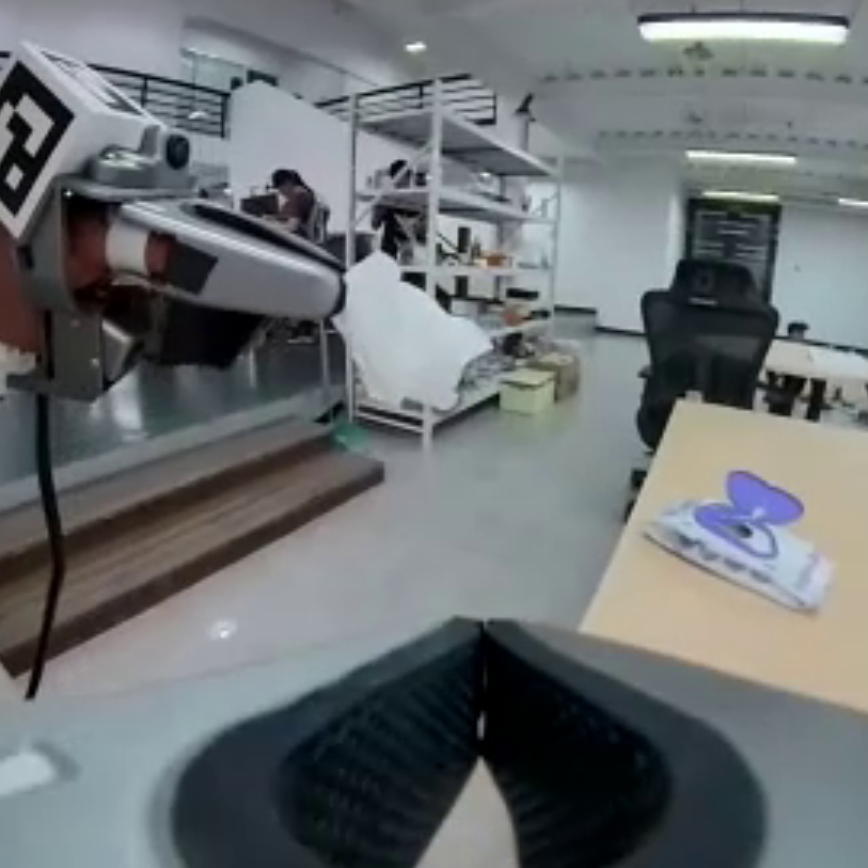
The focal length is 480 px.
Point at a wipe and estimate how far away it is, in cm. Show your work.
Position in the image: (411, 337)
Endpoints: (362, 388), (431, 299)
Span in pixels = sqrt((431 - 362)^2 + (388 - 299)^2) = 113 px
Real span: about 4.9 cm
Distance from the camera = focal length * real span / span in pixels = 480 * 4.9 / 113 = 20.8 cm
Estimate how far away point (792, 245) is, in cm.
567.7
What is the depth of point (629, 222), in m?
5.75
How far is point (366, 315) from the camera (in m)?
0.21
